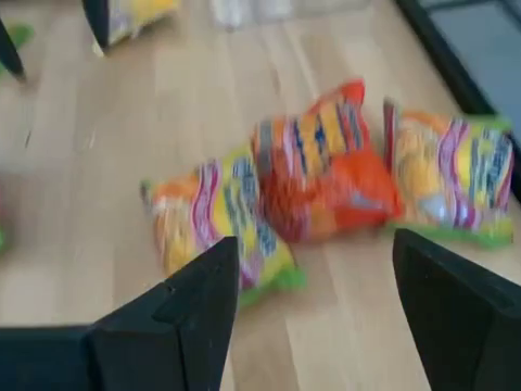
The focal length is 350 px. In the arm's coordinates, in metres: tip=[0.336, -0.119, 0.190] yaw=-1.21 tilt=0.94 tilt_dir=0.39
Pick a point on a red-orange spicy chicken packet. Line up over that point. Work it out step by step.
Red-orange spicy chicken packet: pixel (326, 180)
Going straight down, the gripper lands at: (297, 357)
Offset right in the picture ~ 0.025 m
Offset up in the picture ~ 0.126 m
Picture right, in the arm's axes = (cos(yaw), sin(yaw)) = (cos(-1.21), sin(-1.21)) = (0.353, -0.936)
Picture up, in the arm's axes = (-sin(yaw), cos(yaw)) = (0.936, 0.353)
Move = offset right * picture right + offset up * picture up = 0.025 * (0.353, -0.936) + 0.126 * (0.936, 0.353) = (0.127, 0.021) m
Goal = tip + move = (0.336, -0.119) + (0.127, 0.021) = (0.463, -0.098) m
Length of the move = sqrt(0.127**2 + 0.021**2) = 0.129 m
Lined up before the move (within 0.02 m)? 0.129 >= 0.02, so no
